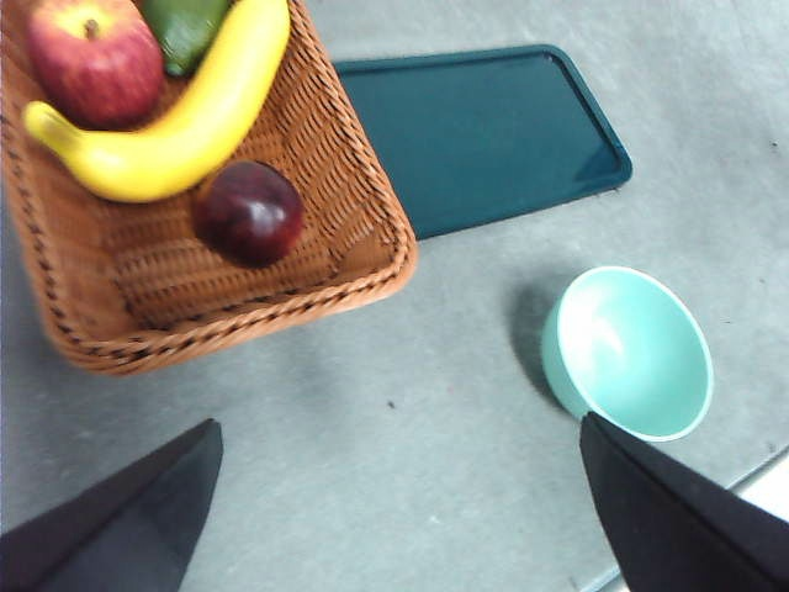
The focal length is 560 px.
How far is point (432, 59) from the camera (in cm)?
48.7
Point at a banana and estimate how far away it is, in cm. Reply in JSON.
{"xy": [149, 163], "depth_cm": 30.8}
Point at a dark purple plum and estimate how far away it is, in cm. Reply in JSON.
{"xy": [248, 215], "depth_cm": 30.3}
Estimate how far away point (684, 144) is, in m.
0.569
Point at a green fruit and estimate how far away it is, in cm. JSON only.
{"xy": [185, 25], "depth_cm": 35.1}
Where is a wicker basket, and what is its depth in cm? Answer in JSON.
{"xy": [136, 299], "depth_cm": 32.6}
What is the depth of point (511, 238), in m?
0.447
